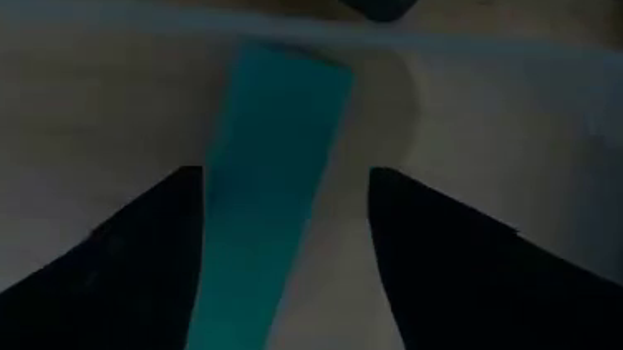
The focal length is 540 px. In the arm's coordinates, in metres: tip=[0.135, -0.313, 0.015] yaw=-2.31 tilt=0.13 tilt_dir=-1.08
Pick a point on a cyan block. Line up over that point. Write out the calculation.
Cyan block: pixel (274, 178)
Where the gripper would land: (281, 166)
Error right in the image ~ -0.002 m
Error up in the image ~ -0.003 m
Image right, in the arm's axes = (cos(yaw), sin(yaw)) = (cos(-2.31), sin(-2.31)) = (-0.674, -0.739)
Image up, in the arm's axes = (-sin(yaw), cos(yaw)) = (0.739, -0.674)
Move = error right * image right + error up * image up = -0.002 * (-0.674, -0.739) + (-0.003) * (0.739, -0.674) = (-0.001, 0.004) m
New position = tip + move = (0.135, -0.313) + (-0.001, 0.004) = (0.134, -0.309) m
Length of the move = sqrt((-0.001)**2 + 0.004**2) = 0.004 m
Already lined up (within 0.02 m)? 0.004 < 0.02, so yes
